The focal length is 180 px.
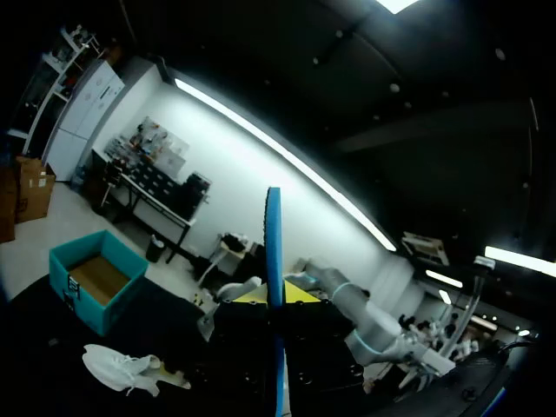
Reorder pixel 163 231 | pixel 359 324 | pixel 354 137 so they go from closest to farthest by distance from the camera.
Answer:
pixel 359 324 → pixel 354 137 → pixel 163 231

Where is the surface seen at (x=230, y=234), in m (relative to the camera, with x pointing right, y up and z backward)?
(-0.736, -0.331, -2.736)

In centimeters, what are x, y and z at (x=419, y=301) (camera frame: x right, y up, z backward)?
(593.4, -374.0, -538.2)

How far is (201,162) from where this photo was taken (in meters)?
2.834

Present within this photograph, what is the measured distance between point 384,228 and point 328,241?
1416 millimetres

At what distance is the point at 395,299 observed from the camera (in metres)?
4.140

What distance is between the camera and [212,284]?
267.5 cm

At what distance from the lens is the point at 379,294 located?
161.90 inches

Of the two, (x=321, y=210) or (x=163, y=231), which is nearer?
(x=163, y=231)

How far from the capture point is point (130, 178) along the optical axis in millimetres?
2121

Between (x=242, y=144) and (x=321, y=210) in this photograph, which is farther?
(x=321, y=210)

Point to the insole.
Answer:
(273,261)

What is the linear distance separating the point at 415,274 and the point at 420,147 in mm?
5018

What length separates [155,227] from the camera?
269.7 cm

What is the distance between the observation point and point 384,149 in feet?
8.005

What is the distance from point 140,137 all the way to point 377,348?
3871mm

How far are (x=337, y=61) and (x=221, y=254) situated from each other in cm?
295.7

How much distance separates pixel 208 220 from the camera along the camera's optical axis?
9.647ft
